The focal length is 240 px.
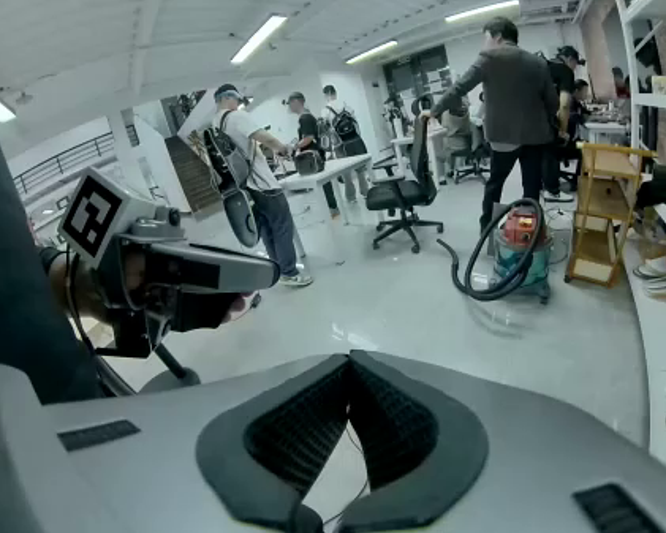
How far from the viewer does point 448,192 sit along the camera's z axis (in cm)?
280.3

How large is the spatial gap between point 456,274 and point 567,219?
1.291 metres

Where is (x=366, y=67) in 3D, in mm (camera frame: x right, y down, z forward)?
(736, -4718, 4516)

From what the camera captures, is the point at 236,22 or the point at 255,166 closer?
the point at 255,166

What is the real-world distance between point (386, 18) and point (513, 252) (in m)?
4.613

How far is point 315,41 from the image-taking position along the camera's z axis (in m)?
3.295

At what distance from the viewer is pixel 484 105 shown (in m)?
1.145

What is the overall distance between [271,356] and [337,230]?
5.603ft

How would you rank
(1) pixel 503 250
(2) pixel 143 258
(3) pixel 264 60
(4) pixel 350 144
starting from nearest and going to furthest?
(2) pixel 143 258 → (1) pixel 503 250 → (4) pixel 350 144 → (3) pixel 264 60

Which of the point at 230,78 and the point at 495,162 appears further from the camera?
the point at 230,78

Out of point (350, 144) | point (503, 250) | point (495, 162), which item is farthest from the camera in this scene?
point (350, 144)

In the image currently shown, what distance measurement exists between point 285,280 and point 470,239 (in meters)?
1.578

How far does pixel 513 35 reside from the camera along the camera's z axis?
81.2cm

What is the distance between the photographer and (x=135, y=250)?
0.526ft

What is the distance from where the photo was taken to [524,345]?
3.033 ft

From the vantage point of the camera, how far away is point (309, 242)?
2666 mm

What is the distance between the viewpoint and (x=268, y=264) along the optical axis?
0.203 m

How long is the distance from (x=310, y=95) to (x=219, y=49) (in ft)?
7.237

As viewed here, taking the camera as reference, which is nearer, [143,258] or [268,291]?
[143,258]

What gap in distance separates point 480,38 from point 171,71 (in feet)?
19.370

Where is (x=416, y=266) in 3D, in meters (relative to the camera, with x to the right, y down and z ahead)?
(0.621, 0.008, 1.720)

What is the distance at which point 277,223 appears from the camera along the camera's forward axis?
1756 mm

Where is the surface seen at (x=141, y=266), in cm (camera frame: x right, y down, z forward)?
(-15.3, 0.4, 16.6)
